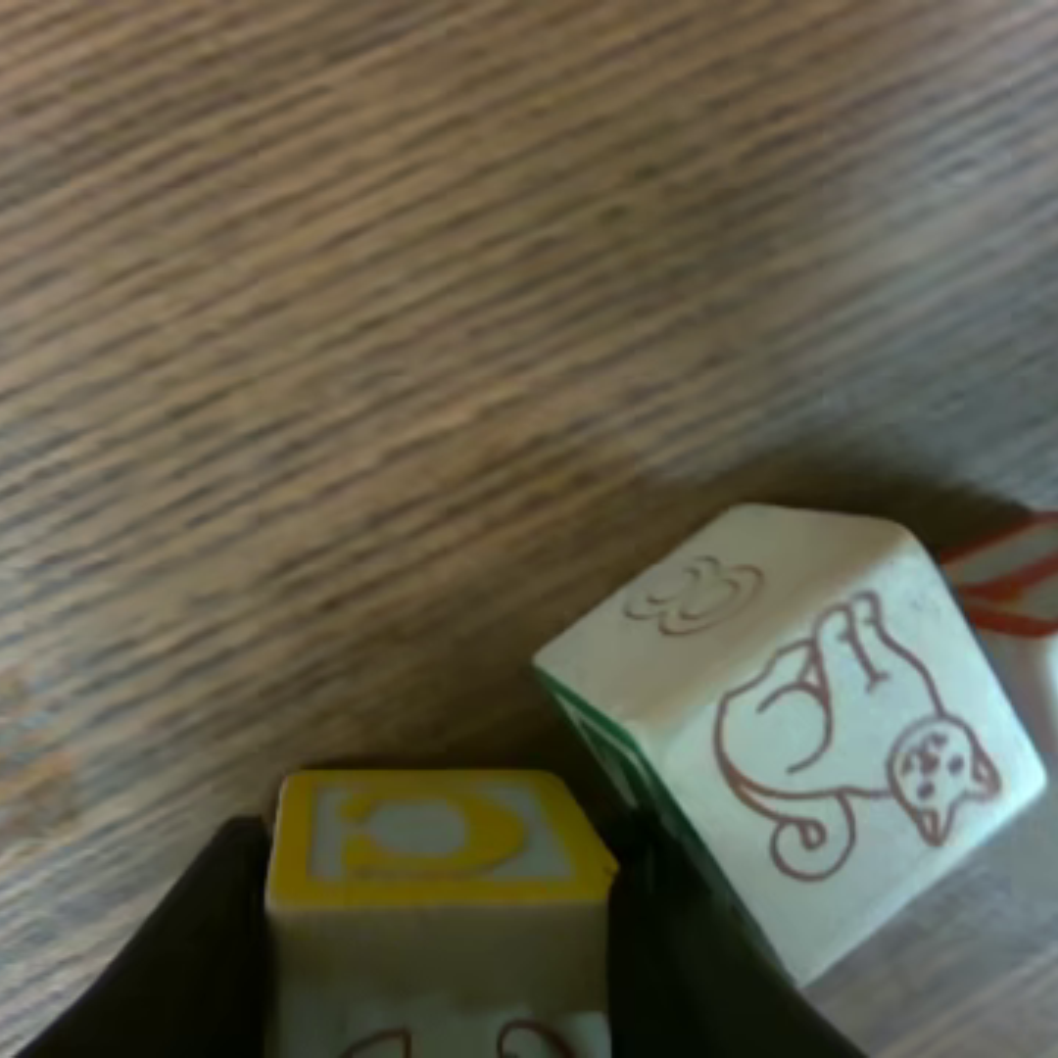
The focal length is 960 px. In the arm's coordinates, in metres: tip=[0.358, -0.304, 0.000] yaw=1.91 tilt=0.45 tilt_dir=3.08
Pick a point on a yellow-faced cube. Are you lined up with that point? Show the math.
Yellow-faced cube: at (436, 894)
Where the gripper would land: (441, 869)
Gap right in the picture ≈ -0.004 m
Gap up in the picture ≈ 0.006 m (measured in the arm's xy plane; from this camera angle, the point appears below the landing spot)
Picture right, in the arm's axes = (cos(yaw), sin(yaw)) = (cos(1.91), sin(1.91)) = (-0.333, 0.943)
Picture up, in the arm's axes = (-sin(yaw), cos(yaw)) = (-0.943, -0.333)
Move = gap right · picture right + gap up · picture up = -0.004 · (-0.333, 0.943) + 0.006 · (-0.943, -0.333) = (-0.004, -0.006) m
Goal = tip + move = (0.358, -0.304) + (-0.004, -0.006) = (0.354, -0.310) m
Length of the move = √((-0.004)² + (-0.006)²) = 0.007 m
Lined up (within 0.02 m)? 0.007 < 0.02, so yes
